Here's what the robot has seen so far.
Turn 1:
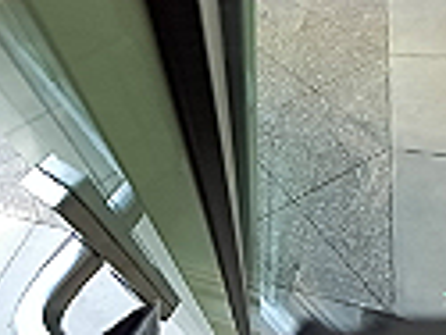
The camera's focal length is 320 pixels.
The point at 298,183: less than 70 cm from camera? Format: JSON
{"result": false}
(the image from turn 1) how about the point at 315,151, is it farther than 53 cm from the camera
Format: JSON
{"result": true}
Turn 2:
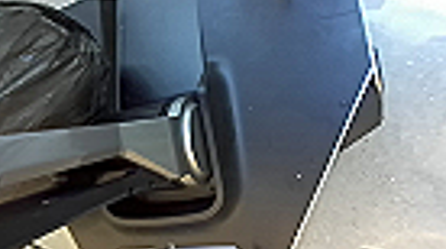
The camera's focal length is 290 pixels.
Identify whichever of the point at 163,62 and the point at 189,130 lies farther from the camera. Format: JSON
{"result": "point at 163,62"}
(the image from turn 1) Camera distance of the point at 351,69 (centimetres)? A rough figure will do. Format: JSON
{"result_cm": 145}
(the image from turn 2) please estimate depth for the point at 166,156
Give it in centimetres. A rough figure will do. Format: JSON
{"result_cm": 34}
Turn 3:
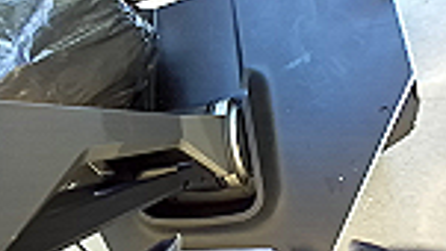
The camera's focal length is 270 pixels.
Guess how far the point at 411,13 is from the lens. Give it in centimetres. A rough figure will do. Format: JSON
{"result_cm": 57}
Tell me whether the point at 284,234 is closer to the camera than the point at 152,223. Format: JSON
{"result": true}
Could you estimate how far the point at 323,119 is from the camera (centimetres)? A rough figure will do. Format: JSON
{"result_cm": 37}
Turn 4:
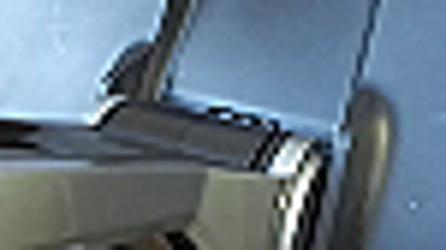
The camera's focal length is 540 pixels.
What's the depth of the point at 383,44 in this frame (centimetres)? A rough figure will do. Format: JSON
{"result_cm": 42}
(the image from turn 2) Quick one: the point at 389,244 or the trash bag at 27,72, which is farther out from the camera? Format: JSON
{"result": "point at 389,244"}
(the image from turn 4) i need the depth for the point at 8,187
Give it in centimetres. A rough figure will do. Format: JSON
{"result_cm": 15}
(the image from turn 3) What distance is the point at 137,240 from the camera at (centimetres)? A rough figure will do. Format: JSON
{"result_cm": 43}
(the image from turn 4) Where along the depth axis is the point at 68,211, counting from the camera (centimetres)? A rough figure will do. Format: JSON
{"result_cm": 17}
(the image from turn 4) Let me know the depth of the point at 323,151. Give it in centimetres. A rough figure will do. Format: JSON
{"result_cm": 36}
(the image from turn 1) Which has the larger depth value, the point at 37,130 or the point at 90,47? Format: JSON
{"result": "point at 37,130"}
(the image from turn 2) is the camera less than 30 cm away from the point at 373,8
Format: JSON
{"result": false}
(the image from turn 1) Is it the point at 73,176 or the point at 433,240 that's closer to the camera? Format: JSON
{"result": "point at 73,176"}
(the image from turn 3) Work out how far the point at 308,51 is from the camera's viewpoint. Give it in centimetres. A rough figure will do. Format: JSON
{"result_cm": 39}
